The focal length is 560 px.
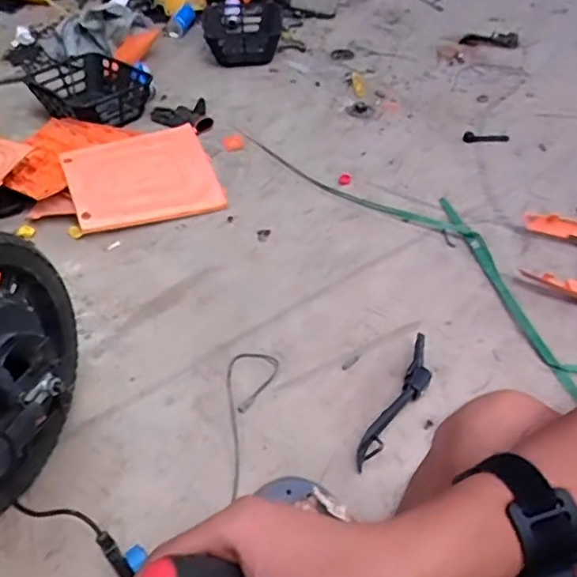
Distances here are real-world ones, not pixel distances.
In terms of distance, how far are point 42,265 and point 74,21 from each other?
146.6 centimetres

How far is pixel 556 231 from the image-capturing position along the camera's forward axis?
4.183ft

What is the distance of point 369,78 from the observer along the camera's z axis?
192.0 cm

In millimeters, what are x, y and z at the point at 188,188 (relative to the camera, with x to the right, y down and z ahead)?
(-240, -240, 1342)

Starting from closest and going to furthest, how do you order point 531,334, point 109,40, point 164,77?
point 531,334, point 164,77, point 109,40

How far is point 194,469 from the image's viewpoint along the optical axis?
0.870 metres

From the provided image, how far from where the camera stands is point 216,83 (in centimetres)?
186.2

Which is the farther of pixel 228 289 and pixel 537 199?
pixel 537 199

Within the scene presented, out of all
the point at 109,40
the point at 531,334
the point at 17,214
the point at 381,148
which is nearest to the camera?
the point at 531,334

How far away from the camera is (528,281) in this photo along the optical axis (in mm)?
1149

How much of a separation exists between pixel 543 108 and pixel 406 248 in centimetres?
102.4

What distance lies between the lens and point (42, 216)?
1.283m

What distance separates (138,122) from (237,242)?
0.656m

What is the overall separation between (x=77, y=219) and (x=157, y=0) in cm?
145.3

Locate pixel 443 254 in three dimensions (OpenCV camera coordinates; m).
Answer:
(0.344, -0.076, 1.241)

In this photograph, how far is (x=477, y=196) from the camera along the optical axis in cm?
142.6

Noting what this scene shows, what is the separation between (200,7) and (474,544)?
242.1 cm

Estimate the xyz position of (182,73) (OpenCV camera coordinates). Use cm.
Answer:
(-34.3, -69.9, 181.6)

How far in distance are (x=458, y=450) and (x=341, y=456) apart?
506 mm

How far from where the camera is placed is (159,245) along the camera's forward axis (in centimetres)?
122.7

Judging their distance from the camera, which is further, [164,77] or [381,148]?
[164,77]

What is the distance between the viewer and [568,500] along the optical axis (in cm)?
26.9

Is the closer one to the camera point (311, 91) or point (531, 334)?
point (531, 334)
